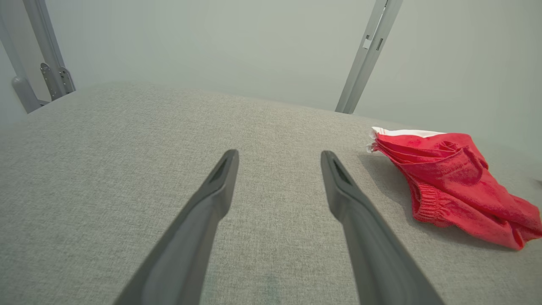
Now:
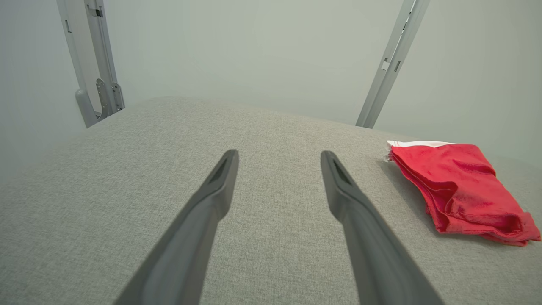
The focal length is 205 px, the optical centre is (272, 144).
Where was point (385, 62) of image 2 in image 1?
[367, 39]
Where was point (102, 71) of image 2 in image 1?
[46, 56]
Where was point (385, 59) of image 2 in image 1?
[367, 36]
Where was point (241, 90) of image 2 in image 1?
[210, 73]
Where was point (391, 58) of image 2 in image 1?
[373, 36]
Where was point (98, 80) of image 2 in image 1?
[43, 65]
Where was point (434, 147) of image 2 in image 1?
[424, 137]
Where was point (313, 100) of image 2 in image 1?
[290, 82]
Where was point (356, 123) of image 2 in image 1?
[337, 107]
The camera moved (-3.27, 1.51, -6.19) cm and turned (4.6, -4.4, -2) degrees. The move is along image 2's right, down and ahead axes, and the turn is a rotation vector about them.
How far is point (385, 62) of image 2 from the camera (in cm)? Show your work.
Match in image 1: (367, 39)
Lens distortion: small
Without the rotation = (367, 39) rotated by (-4.6, 4.4, 2) degrees = (386, 59)
Shift in y = 59 - 62 = -3 px, too small to triangulate
Depth by eye ≈ 68.5 cm
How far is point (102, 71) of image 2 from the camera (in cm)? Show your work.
Match in image 1: (46, 56)
Lens distortion: too large to triangulate
Depth by eye ≈ 78.5 cm
